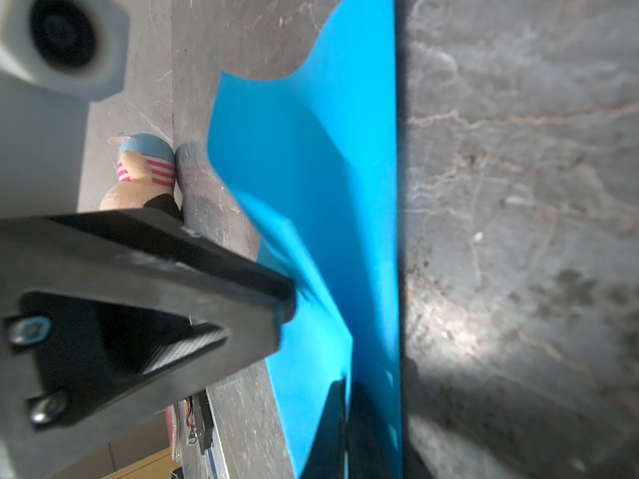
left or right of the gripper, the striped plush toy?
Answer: left
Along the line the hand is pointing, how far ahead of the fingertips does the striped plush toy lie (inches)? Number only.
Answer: 12.7
